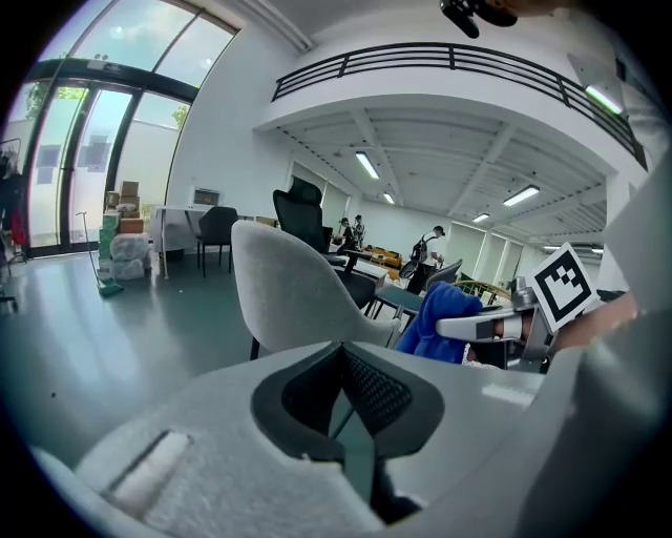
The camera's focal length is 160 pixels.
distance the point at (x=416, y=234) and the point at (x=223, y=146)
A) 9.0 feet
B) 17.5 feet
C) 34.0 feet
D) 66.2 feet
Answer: B
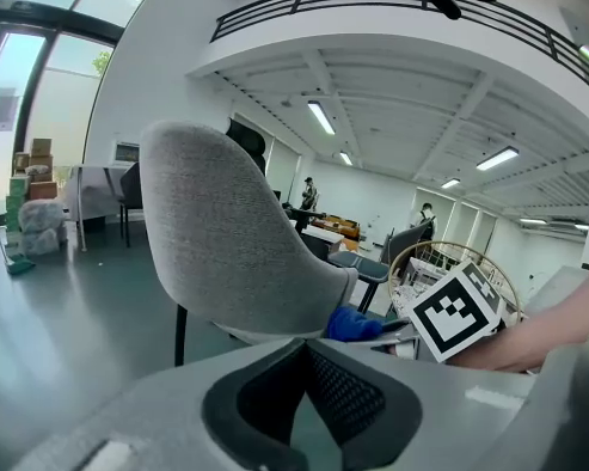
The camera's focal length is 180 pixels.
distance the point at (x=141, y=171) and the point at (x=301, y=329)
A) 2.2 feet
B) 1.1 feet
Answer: B
